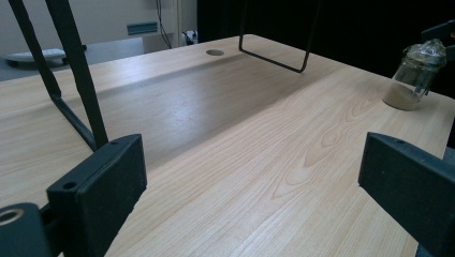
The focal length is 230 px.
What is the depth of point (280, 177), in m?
0.34
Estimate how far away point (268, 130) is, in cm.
43.4
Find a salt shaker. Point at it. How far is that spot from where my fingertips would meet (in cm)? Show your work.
Where the fingertips would meet: at (247, 144), depth ≈ 11.4 cm
Salt shaker: at (424, 58), depth ≈ 49.4 cm
Ahead = object depth - fingertip depth = 49.4 - 11.4 = 38.0 cm
Right of the fingertips ≈ 41.0 cm
Down from the fingertips ≈ -15.8 cm
Distance = √(ahead² + right² + down²) = √(38.0² + 41.0² + (-15.8)²) = 58.1 cm
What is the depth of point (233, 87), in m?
0.57
